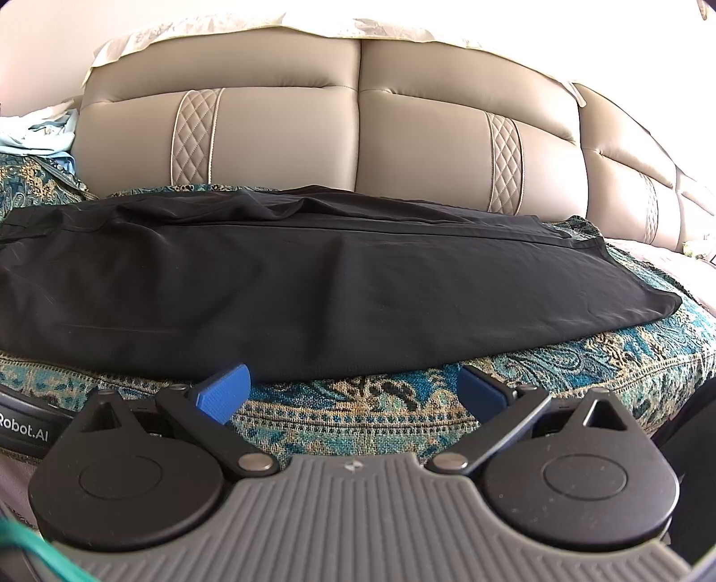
Quick sanity check: the pale throw @ (201, 32) more than 100 centimeters out from the camera?
A: Yes
B: No
B
Quick sanity check: the cover @ (358, 416) more than 30 centimeters out from the camera?
A: Yes
B: No
B
Quick sanity check: the spot at (513, 280) more than 53 centimeters out from the camera?
A: Yes
B: No
B
Quick sanity check: the spot at (574, 272) more than 14 centimeters out from the camera?
A: Yes
B: No
A
Quick sanity check: the spot at (405, 370) more than 27 centimeters out from the camera?
A: Yes
B: No
B
Quick sanity check: the spot at (217, 120) more than 28 centimeters out from the camera?
A: Yes
B: No
A
How far away from the viewer does the spot at (408, 118) sit?
A: 62.6 centimeters
B: 14.9 centimeters
C: 30.5 centimeters
A
